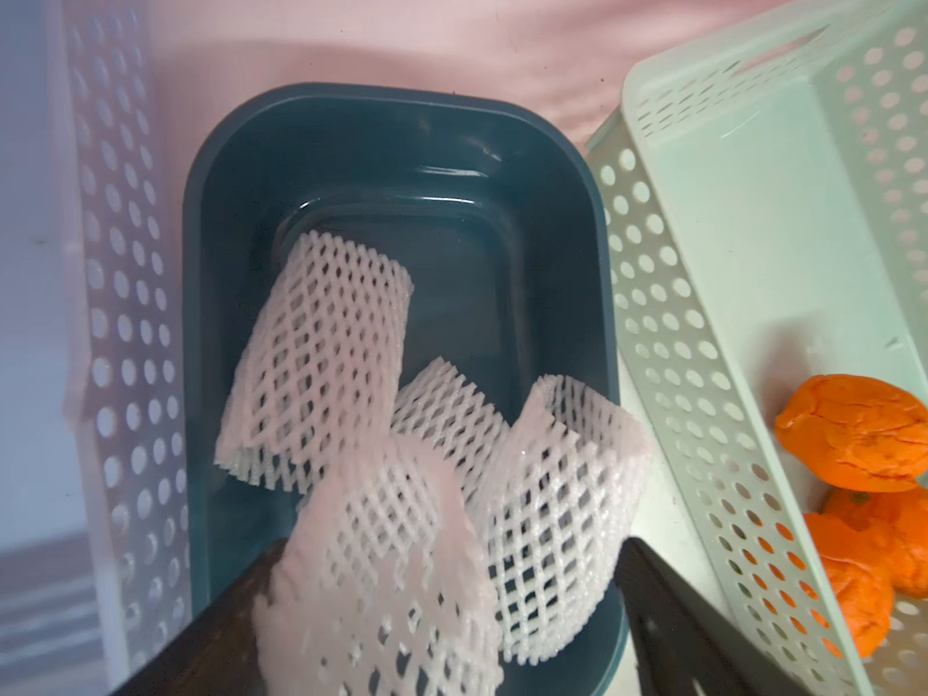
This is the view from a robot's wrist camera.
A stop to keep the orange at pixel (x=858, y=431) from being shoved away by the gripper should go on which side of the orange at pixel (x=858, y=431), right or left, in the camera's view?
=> right
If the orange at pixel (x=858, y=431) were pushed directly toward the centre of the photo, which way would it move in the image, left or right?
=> left
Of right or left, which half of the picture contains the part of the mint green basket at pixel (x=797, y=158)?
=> right
